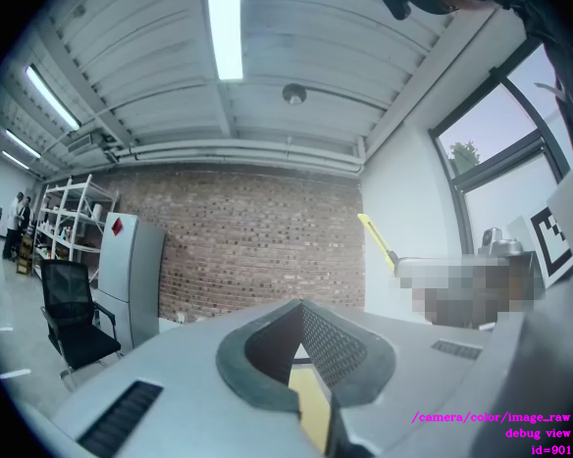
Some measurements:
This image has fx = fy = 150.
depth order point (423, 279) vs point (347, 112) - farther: point (347, 112)
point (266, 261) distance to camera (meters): 1.7
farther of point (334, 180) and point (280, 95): point (334, 180)
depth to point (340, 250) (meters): 1.8
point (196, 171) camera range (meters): 1.8
